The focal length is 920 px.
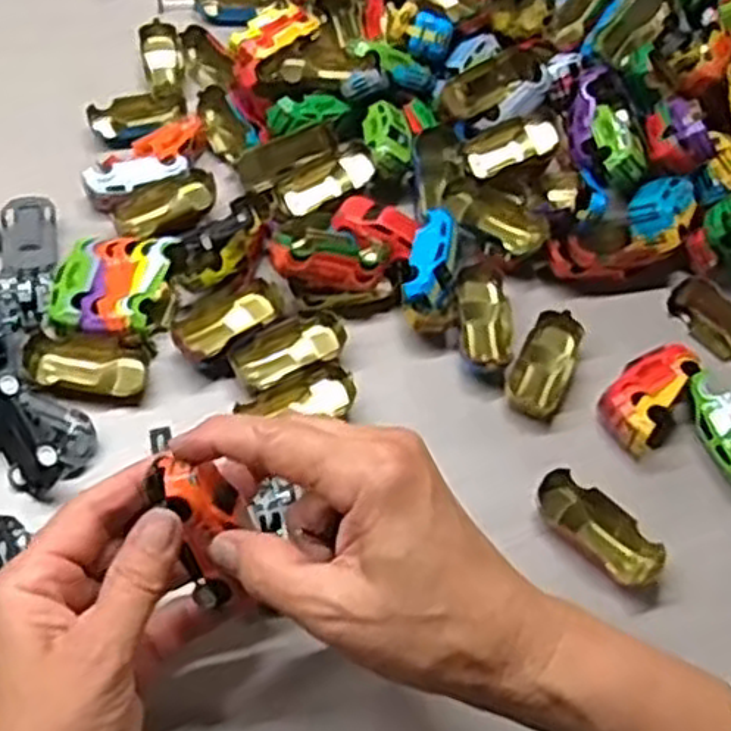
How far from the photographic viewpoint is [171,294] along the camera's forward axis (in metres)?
0.516

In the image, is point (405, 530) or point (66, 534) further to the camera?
point (66, 534)

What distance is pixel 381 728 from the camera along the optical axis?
16.37 inches

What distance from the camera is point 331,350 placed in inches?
20.08

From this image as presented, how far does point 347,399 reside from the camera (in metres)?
0.493

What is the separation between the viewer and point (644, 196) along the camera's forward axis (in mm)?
564

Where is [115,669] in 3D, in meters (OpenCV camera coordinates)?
(-0.084, 0.101, 0.314)

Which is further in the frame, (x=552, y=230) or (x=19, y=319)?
(x=552, y=230)

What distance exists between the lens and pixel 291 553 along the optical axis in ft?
1.104

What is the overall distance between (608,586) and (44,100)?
1.495 feet

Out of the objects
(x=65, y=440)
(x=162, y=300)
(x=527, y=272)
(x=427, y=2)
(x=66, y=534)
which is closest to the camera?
(x=66, y=534)

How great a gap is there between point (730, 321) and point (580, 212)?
0.106 meters

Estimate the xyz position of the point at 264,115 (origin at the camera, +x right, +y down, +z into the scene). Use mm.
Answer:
(-65, -161, 573)

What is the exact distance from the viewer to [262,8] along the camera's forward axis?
2.131 feet

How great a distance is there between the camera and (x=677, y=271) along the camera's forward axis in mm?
574

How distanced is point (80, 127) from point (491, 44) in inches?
11.23

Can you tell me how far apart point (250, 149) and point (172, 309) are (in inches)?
4.79

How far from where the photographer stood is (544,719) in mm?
321

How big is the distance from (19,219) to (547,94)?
1.159 feet

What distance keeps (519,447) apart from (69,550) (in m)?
0.243

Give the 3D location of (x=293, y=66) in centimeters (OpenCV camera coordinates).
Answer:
(-4.8, -20.1, 59.9)

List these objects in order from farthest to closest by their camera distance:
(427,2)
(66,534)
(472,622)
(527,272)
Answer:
(427,2) > (527,272) > (66,534) > (472,622)

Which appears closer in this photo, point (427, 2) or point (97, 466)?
point (97, 466)
